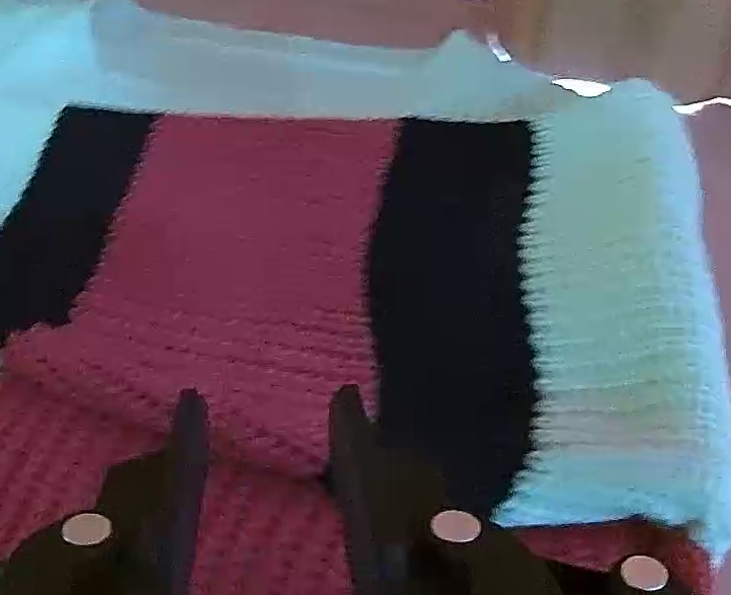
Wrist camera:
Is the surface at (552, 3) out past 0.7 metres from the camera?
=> no
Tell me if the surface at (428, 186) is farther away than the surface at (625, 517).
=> yes
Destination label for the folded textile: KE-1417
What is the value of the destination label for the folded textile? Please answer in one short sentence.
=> The destination label is KE-1417.
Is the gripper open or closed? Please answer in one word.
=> Open
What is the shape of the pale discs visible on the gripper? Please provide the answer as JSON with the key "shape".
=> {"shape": "round"}
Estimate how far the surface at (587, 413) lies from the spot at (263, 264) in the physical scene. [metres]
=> 0.110
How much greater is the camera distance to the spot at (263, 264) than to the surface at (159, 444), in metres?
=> 0.041
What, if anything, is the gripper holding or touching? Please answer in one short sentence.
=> The gripper is not holding anything between its fingers, although it is positioned over the knitted fabric and may be touching it.
